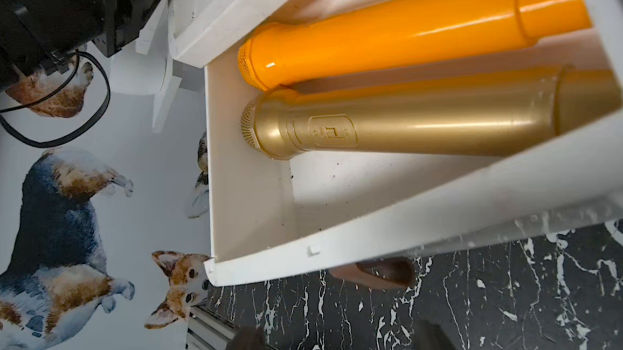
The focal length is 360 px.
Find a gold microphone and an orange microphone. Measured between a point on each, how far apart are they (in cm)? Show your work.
Gold microphone: pixel (497, 113), depth ≈ 13.4 cm
Orange microphone: pixel (490, 12), depth ≈ 14.3 cm
Difference in the image plane ≈ 3.8 cm
Depth difference = 14.3 − 13.4 = 0.9 cm
Distance = √(difference in the image plane² + depth difference²) = √(3.8² + 0.9²) = 3.9 cm
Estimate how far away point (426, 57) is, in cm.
17.3
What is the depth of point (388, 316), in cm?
38.5
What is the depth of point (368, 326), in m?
0.405
